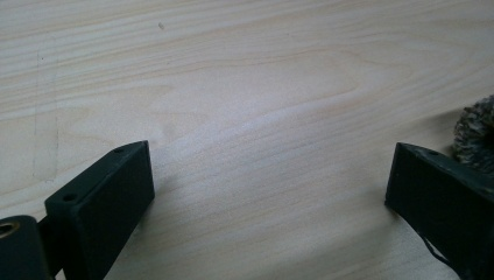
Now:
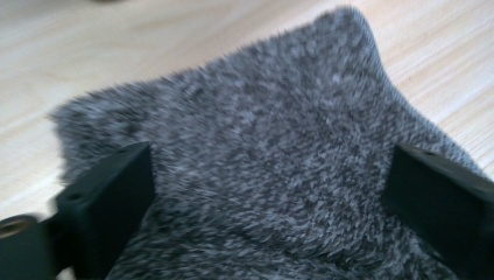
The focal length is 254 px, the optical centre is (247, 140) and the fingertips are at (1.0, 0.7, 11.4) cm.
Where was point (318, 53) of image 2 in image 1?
out of view
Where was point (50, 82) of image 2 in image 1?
[359, 63]
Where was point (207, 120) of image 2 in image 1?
out of view
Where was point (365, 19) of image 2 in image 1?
out of view
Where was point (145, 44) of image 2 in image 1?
[460, 44]
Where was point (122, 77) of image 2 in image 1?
[446, 75]
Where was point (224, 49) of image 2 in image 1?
out of view
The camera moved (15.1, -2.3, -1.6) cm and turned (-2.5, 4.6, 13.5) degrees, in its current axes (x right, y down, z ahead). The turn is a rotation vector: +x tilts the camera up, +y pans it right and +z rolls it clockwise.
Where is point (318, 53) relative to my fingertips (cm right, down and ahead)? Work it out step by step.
In image 1: out of view, so can't triangulate
Depth: about 14.4 cm
Right of the camera = (x - centre x) * depth / focal length = (318 - 247) * 14.4 / 254 = 4.0 cm
Down from the camera = (y - centre y) * depth / focal length = (53 - 140) * 14.4 / 254 = -4.9 cm
Offset = (right, down, depth) - fingertips = (4.0, -4.9, 14.4) - (1.0, 0.7, 11.4) = (3.0, -5.6, 3.0) cm
Between the fingers? no
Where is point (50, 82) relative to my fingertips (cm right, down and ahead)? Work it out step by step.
In image 1: (359, 63)
Lens distortion: small
Without the rotation = (359, 63) rotated by (2.5, -4.6, -13.5) degrees = (315, 32)
Shift in x = 315 - 50 = 265 px
Pixels from centre = 315 - 247 = 68 px
Depth = (focal length * move right - pixels from centre * move ahead) / shift = (254 * 15.1 - 68 * (-1.6)) / 265 = (3835.4 - (-108.8)) / 265 = 3944.2 / 265 = 14.9 cm
Right of the camera = (x - centre x) * depth / focal length = (50 - 247) * 14.9 / 254 = -11.6 cm
Down from the camera = (y - centre y) * depth / focal length = (82 - 140) * 14.9 / 254 = -3.4 cm
Offset = (right, down, depth) - fingertips = (-11.6, -3.4, 14.9) - (1.0, 0.7, 11.4) = (-12.6, -4.1, 3.5) cm
Between the fingers? no
